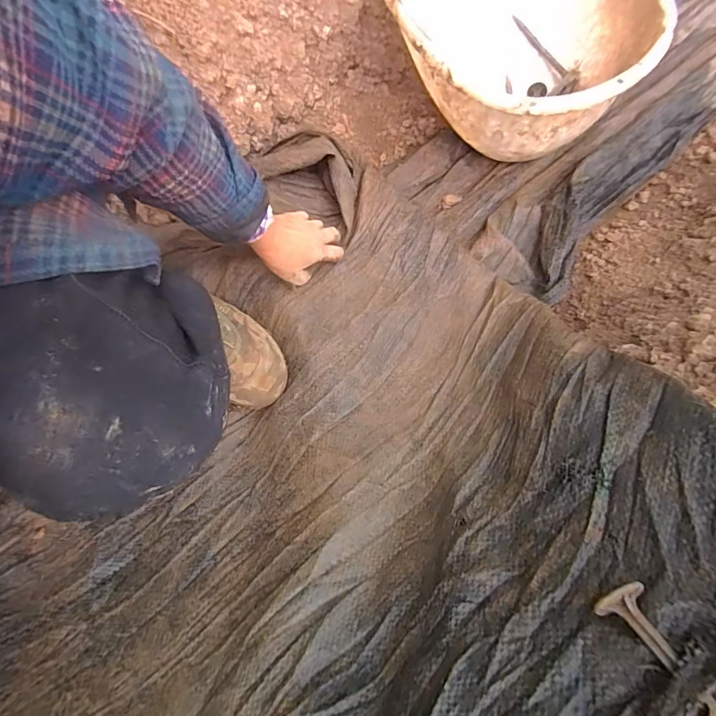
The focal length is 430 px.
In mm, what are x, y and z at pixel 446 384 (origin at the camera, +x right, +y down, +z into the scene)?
(108, 32, 521)

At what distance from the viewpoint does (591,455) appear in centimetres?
35.1

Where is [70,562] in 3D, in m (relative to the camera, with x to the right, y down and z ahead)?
(-0.328, 0.233, 0.486)

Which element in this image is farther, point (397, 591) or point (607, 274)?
point (607, 274)

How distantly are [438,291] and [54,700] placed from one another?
60.1cm

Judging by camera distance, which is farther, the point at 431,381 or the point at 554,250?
the point at 554,250

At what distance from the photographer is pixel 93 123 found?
0.783ft

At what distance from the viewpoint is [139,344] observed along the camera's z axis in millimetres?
215

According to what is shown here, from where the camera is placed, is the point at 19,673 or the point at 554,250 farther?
the point at 554,250

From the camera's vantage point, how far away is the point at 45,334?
0.197 metres

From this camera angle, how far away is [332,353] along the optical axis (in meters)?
0.544

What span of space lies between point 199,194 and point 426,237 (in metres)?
0.344

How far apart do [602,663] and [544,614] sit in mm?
43

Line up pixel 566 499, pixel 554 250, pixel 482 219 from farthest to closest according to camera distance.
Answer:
pixel 482 219 → pixel 554 250 → pixel 566 499

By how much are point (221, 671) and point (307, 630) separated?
0.085 m

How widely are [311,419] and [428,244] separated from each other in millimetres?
305

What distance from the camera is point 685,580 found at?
0.882ft

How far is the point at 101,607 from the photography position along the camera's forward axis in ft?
1.482

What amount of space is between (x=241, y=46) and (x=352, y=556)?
2.281 feet

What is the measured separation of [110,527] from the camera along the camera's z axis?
19.81 inches

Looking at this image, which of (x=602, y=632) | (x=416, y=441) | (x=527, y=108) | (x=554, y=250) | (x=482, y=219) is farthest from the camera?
(x=482, y=219)

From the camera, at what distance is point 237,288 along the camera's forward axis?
598 mm

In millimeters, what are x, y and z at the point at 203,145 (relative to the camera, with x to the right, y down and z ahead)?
(-125, -172, 345)
